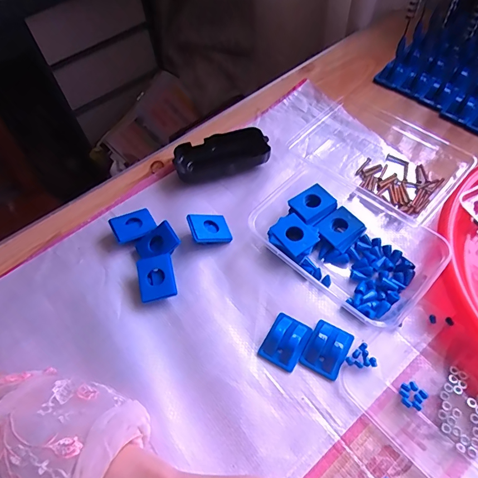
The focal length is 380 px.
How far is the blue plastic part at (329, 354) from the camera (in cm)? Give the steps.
Edges: (338, 328), (316, 372)
Physical size ≈ 4.3 cm
Apparent size = √((338 - 316)² + (372 - 328)²) = 49 px
Depth = focal length × physical size / apparent size = 380 × 4.3 / 49 = 33.3 cm
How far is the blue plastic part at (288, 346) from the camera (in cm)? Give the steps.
Edges: (297, 320), (273, 363)
Physical size ≈ 4.4 cm
Apparent size = √((297 - 273)² + (363 - 320)²) = 49 px
Depth = focal length × physical size / apparent size = 380 × 4.4 / 49 = 34.1 cm
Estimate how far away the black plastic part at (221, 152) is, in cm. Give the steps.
Edges: (173, 166), (268, 142)
Physical size ≈ 11.7 cm
Apparent size = √((268 - 173)² + (166 - 142)²) = 98 px
Depth = focal length × physical size / apparent size = 380 × 11.7 / 98 = 45.4 cm
